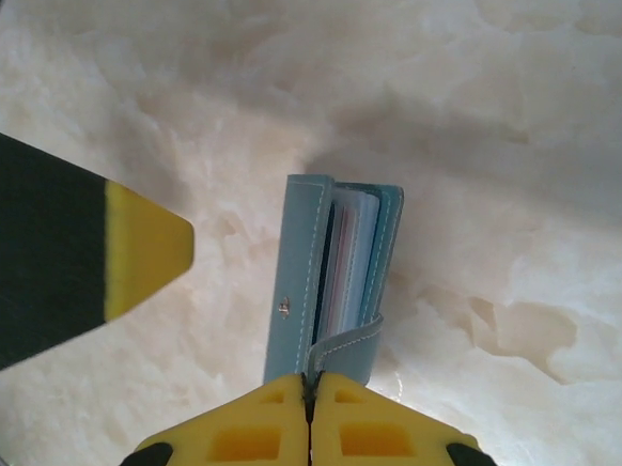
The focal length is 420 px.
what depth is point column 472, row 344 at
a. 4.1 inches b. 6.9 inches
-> b
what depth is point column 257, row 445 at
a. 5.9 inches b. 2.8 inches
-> b
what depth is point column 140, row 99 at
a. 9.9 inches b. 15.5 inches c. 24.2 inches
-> a
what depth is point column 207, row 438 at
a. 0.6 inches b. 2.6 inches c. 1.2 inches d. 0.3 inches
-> b
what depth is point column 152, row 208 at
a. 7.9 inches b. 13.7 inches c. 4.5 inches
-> c
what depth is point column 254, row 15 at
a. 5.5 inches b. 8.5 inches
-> b
